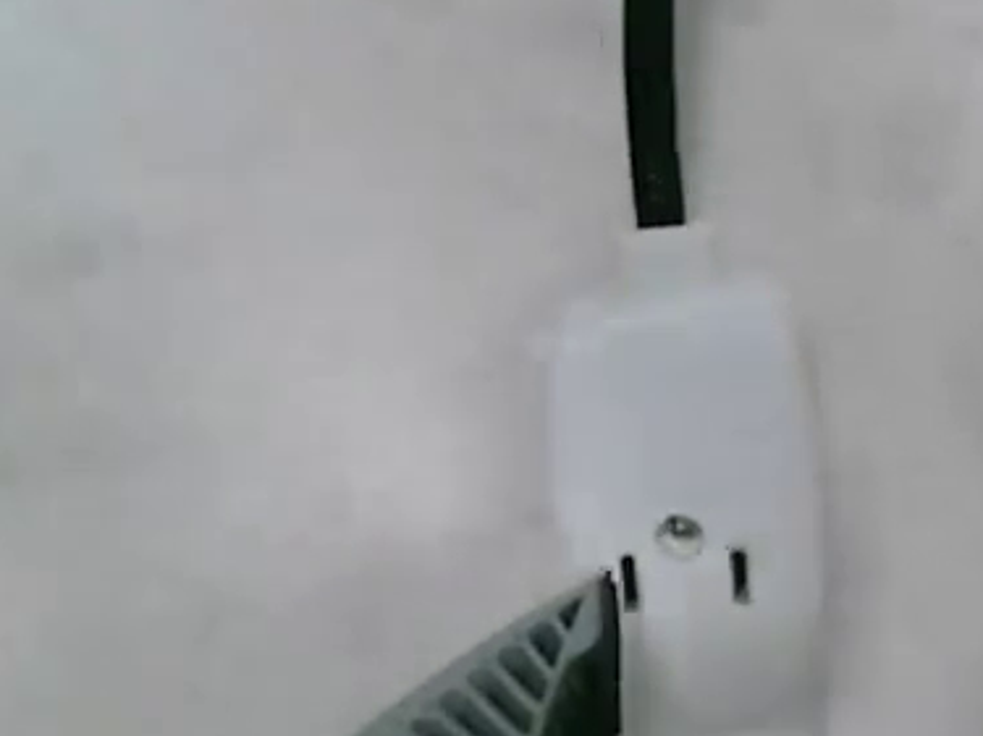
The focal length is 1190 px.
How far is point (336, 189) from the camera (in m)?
0.130
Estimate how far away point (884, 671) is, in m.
0.151
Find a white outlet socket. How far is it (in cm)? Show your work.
Position in the image: (682, 496)
Opposite edges: (554, 495), (820, 464)
Apparent span = √((820 − 554)² + (495 − 464)²) = 268 px
True span ≈ 3.2 cm
Depth = focal length × true span / apparent span = 1190 × 3.2 / 268 = 14.2 cm
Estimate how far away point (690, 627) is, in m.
0.148
